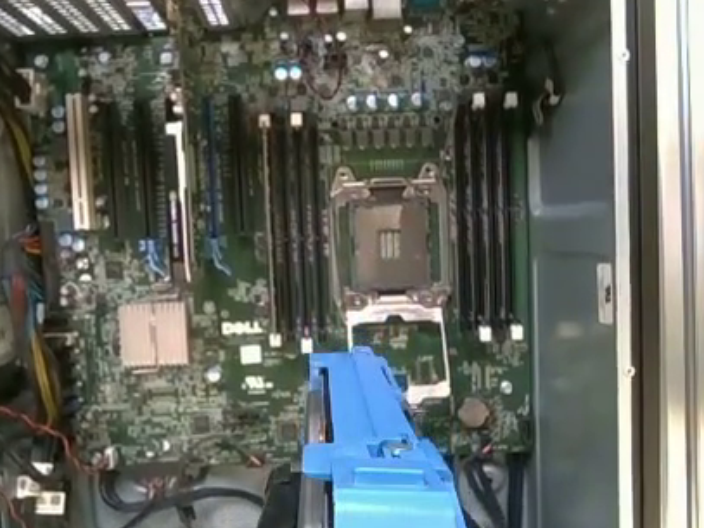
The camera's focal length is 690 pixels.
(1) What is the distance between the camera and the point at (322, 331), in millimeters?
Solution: 450 mm
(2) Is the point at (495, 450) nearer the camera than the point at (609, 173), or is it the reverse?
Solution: the point at (609, 173)
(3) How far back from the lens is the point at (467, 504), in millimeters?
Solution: 483 mm
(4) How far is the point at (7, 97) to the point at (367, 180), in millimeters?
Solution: 227 mm
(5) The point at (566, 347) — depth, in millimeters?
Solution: 406 mm
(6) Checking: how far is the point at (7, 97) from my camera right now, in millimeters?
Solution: 400 mm
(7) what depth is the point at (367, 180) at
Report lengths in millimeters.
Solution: 452 mm
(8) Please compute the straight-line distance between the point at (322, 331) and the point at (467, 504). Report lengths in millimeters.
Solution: 165 mm
